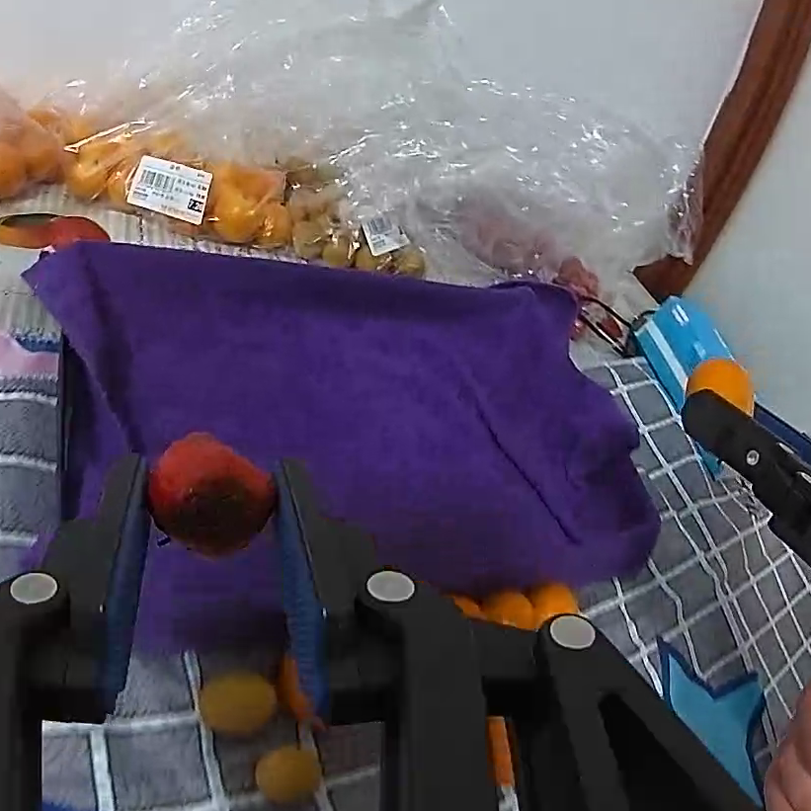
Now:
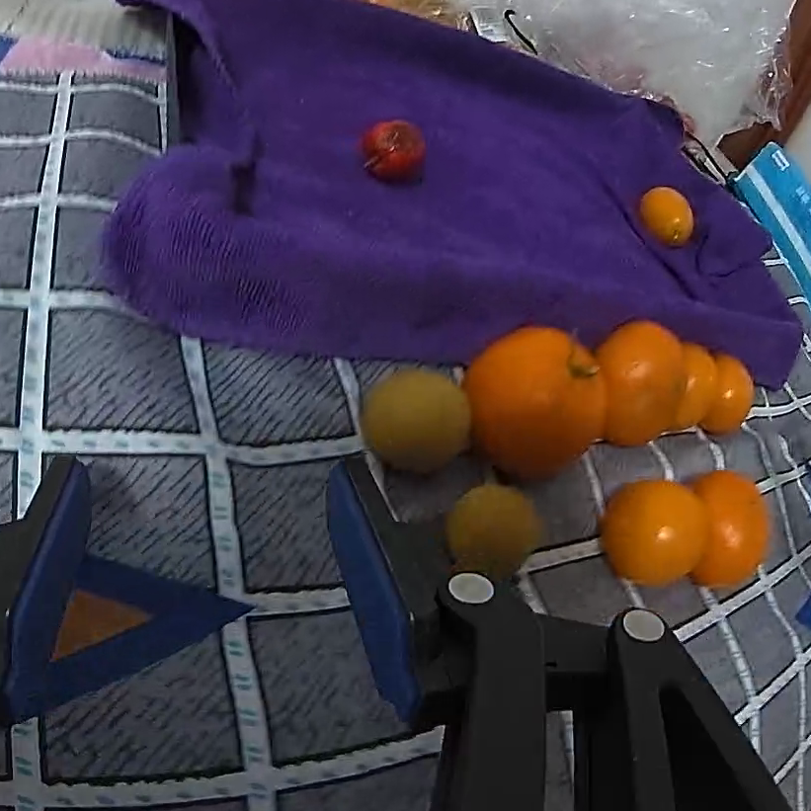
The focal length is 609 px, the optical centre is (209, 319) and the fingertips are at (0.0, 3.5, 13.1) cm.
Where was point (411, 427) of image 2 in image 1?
[228, 713]
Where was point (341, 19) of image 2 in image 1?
[225, 282]
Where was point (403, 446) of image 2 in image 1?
[227, 720]
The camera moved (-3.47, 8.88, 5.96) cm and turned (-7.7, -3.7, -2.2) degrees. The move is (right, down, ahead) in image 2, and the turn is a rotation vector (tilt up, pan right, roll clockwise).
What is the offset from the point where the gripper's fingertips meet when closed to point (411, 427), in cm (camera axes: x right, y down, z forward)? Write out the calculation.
Same point in image 1: (228, 713)
Lens distortion: too large to triangulate
Depth by eye: about 14.0 cm
Right of the camera: about 4.9 cm
Down from the camera: about 2.6 cm
Offset = (right, down, depth) - fingertips = (4.9, 2.6, 14.0) - (0.0, 3.5, 13.1) = (4.9, -0.9, 0.9) cm
Would the fingertips close on that exact spot? maybe
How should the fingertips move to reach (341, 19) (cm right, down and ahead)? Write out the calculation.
Same point in image 1: (225, 282)
Lens distortion: too large to triangulate
Depth by eye: about 28.9 cm
Right of the camera: about 7.0 cm
Down from the camera: about -15.9 cm
Offset = (right, down, depth) - fingertips = (7.0, -15.9, 28.9) - (0.0, 3.5, 13.1) = (7.0, -19.4, 15.8) cm
Would the fingertips close on that exact spot? no
